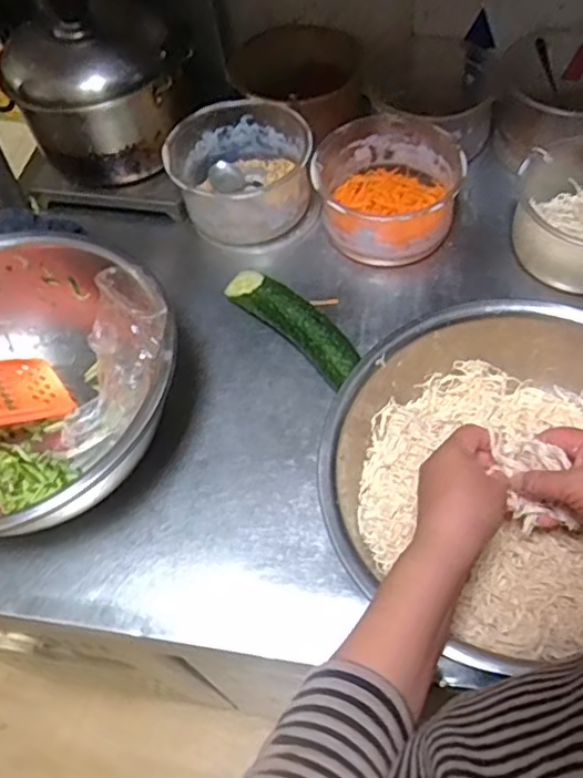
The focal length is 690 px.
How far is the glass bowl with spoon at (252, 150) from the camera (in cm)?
86.7
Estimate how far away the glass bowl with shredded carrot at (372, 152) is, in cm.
84.6
